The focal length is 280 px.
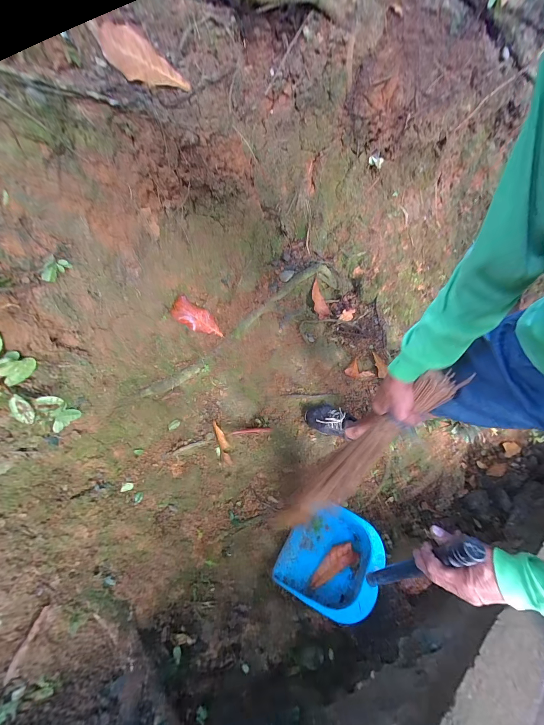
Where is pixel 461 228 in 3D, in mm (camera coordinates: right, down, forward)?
(1121, -794, 1635)

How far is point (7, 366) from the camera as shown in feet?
1.609

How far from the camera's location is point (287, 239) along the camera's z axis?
137.0 centimetres

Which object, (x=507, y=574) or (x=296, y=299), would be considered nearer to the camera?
(x=507, y=574)

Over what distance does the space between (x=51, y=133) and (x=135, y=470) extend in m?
0.820

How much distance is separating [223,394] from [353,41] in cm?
139.1

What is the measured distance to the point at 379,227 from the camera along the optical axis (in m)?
1.480

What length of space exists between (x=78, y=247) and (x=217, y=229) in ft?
1.896

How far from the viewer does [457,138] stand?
1.322 meters

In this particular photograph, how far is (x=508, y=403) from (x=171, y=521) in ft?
2.950

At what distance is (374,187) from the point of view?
1.357m

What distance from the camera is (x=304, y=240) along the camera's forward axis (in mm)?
1403

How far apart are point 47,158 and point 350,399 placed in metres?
1.157

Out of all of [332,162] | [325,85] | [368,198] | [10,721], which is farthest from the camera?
[368,198]

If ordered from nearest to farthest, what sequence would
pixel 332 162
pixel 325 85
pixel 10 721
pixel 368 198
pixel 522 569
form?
pixel 522 569 < pixel 10 721 < pixel 325 85 < pixel 332 162 < pixel 368 198

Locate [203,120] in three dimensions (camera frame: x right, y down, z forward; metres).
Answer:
(-0.195, -0.693, 0.791)

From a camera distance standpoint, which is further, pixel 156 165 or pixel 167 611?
pixel 167 611

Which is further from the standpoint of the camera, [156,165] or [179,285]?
[179,285]

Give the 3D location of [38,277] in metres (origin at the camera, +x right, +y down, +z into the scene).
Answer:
(-0.442, -0.162, 0.524)

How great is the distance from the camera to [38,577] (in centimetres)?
63.3

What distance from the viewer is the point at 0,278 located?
478 mm

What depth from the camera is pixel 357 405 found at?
117.4 centimetres

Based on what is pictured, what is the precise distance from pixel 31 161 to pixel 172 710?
4.035 feet
